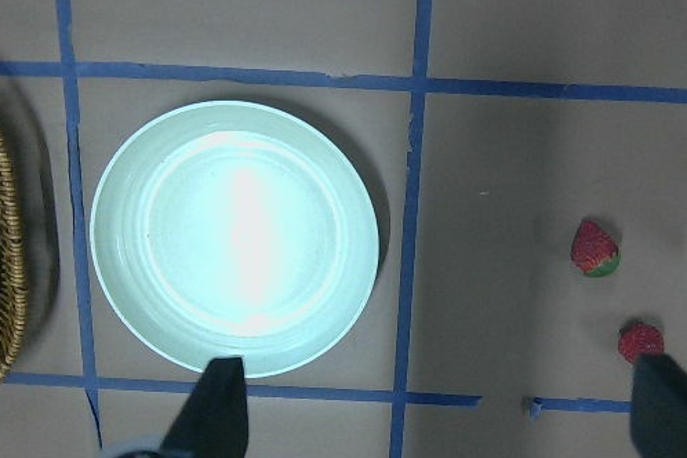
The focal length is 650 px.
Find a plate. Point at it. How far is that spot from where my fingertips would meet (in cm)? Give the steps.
Where the fingertips would meet: pixel (438, 373), depth ≈ 15.9 cm
Plate: pixel (235, 225), depth ≈ 45.7 cm
Forward = object depth - fingertip depth = 45.7 - 15.9 = 29.8 cm
Right of the fingertips ≈ -12.3 cm
Down from the fingertips ≈ -3.2 cm
Distance = √(forward² + right² + down²) = √(29.8² + (-12.3)² + (-3.2)²) = 32.4 cm
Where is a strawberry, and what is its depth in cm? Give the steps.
Position in the image: (593, 247)
Opposite edges: (576, 233), (613, 271)
Size in pixels = √((613 - 576)² + (271 - 233)²) = 53 px
Actual size ≈ 3.6 cm
Distance = focal length · actual size / size in pixels = 650 · 3.6 / 53 = 44.2 cm
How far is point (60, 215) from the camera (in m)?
0.46
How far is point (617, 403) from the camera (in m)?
0.50
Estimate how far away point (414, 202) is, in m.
0.46
